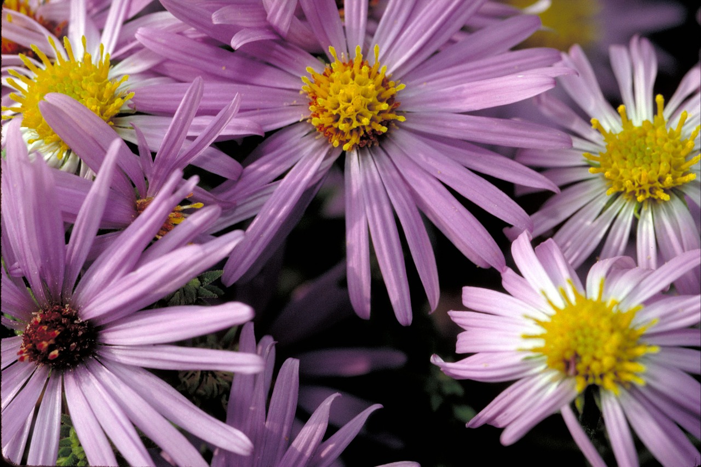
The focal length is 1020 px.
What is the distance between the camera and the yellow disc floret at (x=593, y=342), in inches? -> 3.2 in
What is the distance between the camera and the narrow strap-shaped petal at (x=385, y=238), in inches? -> 3.5 in
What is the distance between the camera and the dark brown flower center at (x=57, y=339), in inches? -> 3.2 in
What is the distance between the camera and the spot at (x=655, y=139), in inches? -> 3.9 in
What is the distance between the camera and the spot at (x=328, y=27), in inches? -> 3.7 in
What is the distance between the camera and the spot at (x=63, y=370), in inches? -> 3.3 in
